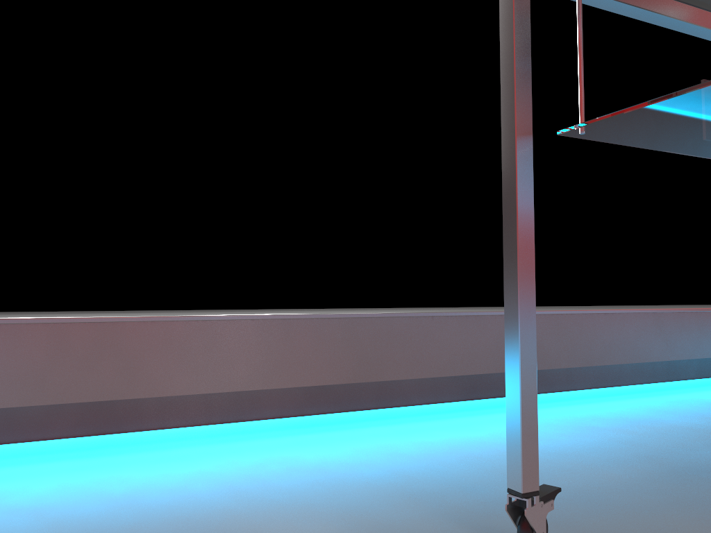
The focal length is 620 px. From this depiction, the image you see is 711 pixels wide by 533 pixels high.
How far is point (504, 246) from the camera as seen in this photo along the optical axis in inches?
27.1

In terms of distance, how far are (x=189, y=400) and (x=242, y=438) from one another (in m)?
0.20

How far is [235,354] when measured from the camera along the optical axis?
123cm

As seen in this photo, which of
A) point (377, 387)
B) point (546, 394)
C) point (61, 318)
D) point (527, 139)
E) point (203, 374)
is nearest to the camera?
point (527, 139)

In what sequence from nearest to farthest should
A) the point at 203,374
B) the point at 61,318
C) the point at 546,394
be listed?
the point at 61,318 → the point at 203,374 → the point at 546,394

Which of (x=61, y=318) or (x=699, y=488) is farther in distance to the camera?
(x=61, y=318)

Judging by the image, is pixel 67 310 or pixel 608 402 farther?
pixel 67 310

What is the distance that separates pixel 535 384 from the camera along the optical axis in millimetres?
671

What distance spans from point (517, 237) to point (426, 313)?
2.57ft

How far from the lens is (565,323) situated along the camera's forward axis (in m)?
1.63

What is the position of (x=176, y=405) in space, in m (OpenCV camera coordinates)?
(-0.40, 0.31, 1.37)

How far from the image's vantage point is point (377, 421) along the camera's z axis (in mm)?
1427

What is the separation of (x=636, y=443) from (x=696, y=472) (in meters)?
0.20

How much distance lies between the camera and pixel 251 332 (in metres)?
1.25

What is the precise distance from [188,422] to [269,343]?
0.98 ft

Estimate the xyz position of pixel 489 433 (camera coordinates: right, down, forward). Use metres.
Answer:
(0.28, 0.35, 1.30)

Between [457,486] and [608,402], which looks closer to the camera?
[457,486]

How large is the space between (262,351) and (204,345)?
12cm

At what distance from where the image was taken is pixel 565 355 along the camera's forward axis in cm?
163

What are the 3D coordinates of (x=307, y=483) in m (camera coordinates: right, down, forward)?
(-0.07, 0.33, 0.95)

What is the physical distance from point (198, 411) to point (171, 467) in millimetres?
353

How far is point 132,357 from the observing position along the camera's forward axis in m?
1.15

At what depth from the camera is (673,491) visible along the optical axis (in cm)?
90
